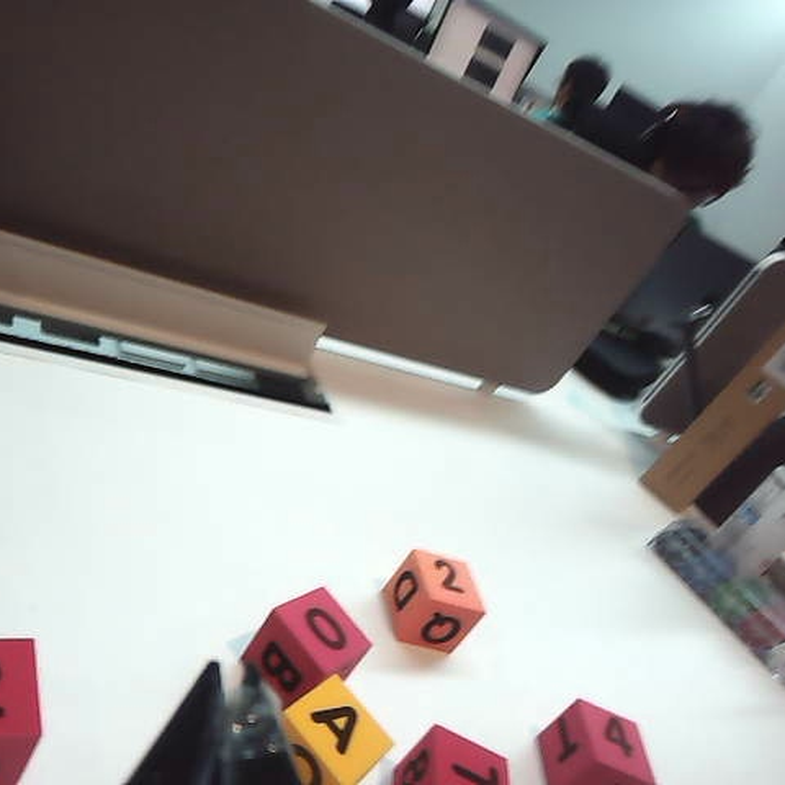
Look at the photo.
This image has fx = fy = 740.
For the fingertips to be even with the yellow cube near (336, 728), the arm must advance 20.5 cm.
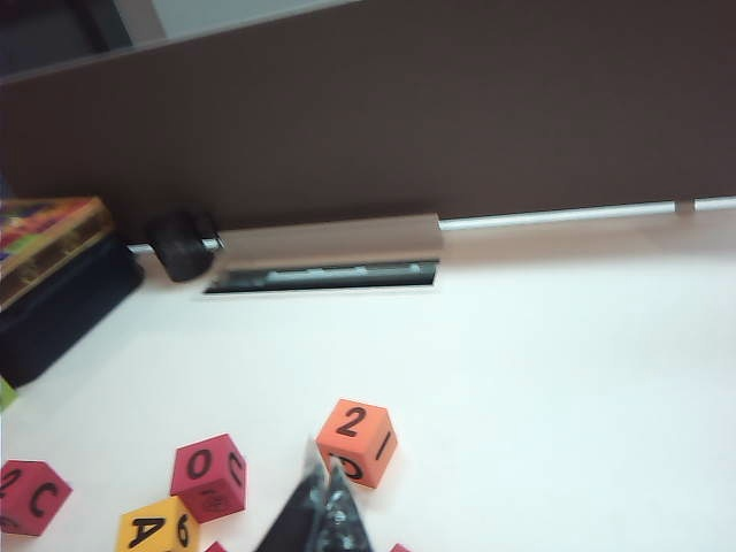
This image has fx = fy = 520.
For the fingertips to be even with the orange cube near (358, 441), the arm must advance 24.9 cm.
